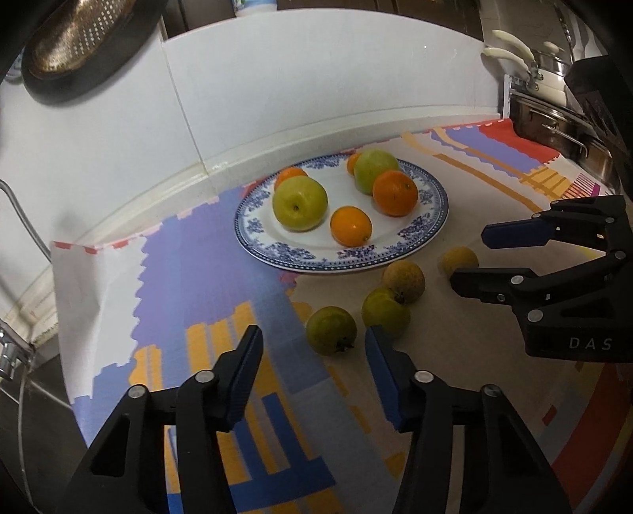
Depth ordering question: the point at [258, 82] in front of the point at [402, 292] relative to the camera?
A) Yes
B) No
B
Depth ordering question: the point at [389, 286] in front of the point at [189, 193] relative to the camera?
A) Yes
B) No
A
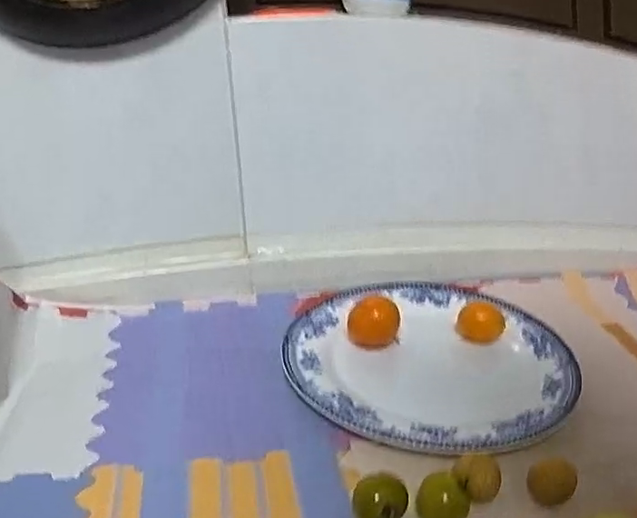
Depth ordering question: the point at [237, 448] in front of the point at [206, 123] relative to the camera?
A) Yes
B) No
A
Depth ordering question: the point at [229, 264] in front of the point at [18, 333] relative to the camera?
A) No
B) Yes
A
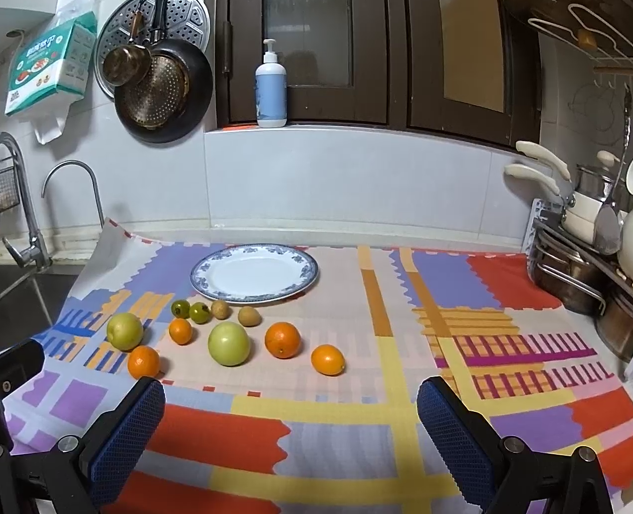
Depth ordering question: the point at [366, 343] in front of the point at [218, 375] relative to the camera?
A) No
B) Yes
A
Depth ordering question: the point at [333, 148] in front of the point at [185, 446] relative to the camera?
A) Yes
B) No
B
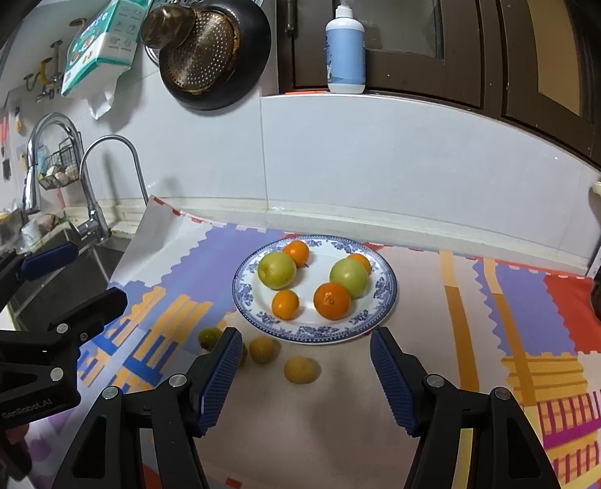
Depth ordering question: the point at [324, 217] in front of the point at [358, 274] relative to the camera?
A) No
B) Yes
A
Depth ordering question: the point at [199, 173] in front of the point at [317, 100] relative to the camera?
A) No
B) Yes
A
